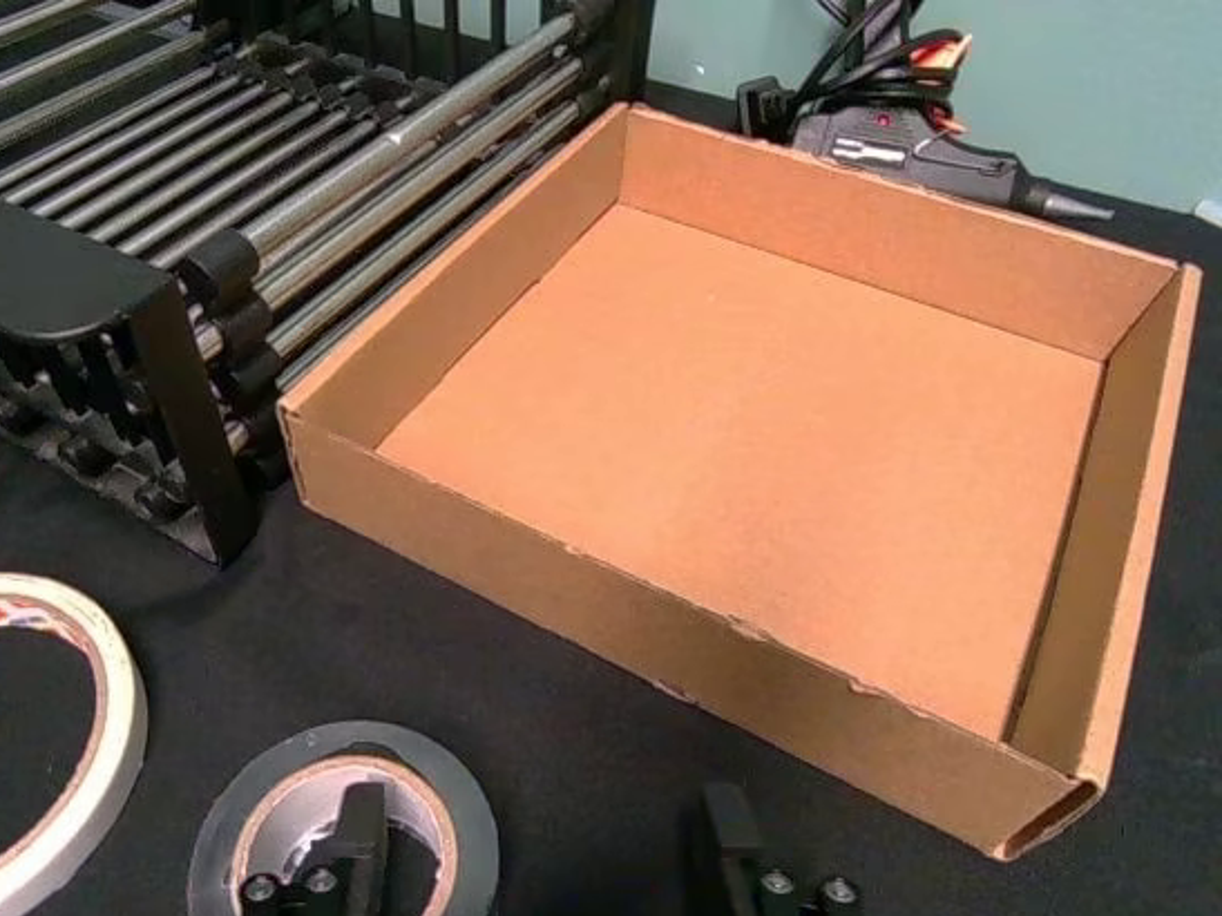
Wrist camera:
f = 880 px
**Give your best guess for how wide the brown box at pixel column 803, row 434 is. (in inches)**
Roughly 8.0 in.

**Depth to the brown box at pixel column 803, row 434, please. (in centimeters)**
27.6 cm, roughly.

